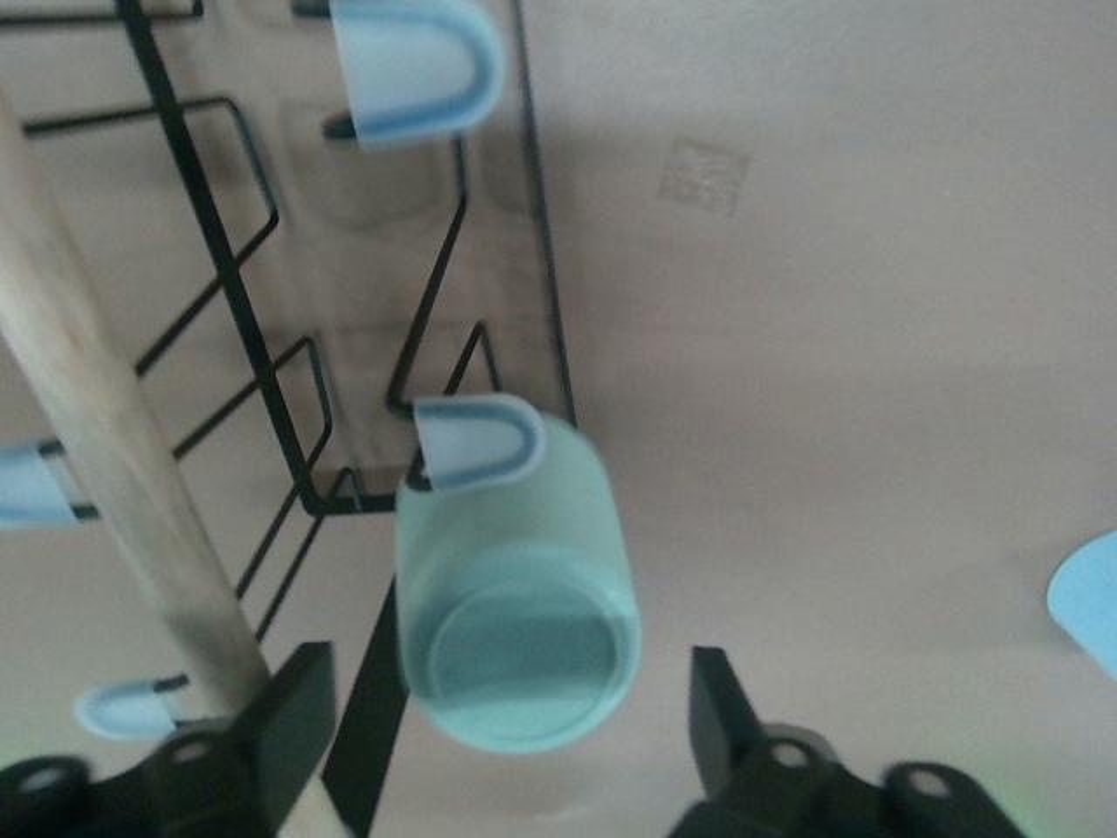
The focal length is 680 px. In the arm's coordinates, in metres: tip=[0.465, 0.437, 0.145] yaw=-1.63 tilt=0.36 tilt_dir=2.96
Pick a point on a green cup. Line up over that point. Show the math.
Green cup: at (515, 603)
Where the gripper would land: (524, 613)
Gap right in the picture ~ -0.002 m
Gap up in the picture ~ 0.003 m
Picture right, in the arm's axes = (cos(yaw), sin(yaw)) = (cos(-1.63), sin(-1.63)) = (-0.059, -0.998)
Picture up, in the arm's axes = (-sin(yaw), cos(yaw)) = (0.998, -0.059)
Move = gap right * picture right + gap up * picture up = -0.002 * (-0.059, -0.998) + 0.003 * (0.998, -0.059) = (0.003, 0.002) m
Target = tip + move = (0.465, 0.437) + (0.003, 0.002) = (0.468, 0.439) m
Distance to move = sqrt(0.003**2 + 0.002**2) = 0.004 m
Lined up before the move (within 0.02 m)? 0.004 < 0.02, so yes
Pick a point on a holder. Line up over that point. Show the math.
Holder: at (264, 374)
Where the gripper would land: (524, 613)
Gap right in the picture ~ -0.121 m
Gap up in the picture ~ 0.016 m
Picture right, in the arm's axes = (cos(yaw), sin(yaw)) = (cos(-1.63), sin(-1.63)) = (-0.059, -0.998)
Picture up, in the arm's axes = (-sin(yaw), cos(yaw)) = (0.998, -0.059)
Move = gap right * picture right + gap up * picture up = -0.121 * (-0.059, -0.998) + 0.016 * (0.998, -0.059) = (0.023, 0.120) m
Target = tip + move = (0.465, 0.437) + (0.023, 0.120) = (0.488, 0.557) m
Distance to move = sqrt(0.023**2 + 0.120**2) = 0.122 m
Lined up before the move (within 0.02 m)? 0.122 >= 0.02, so no
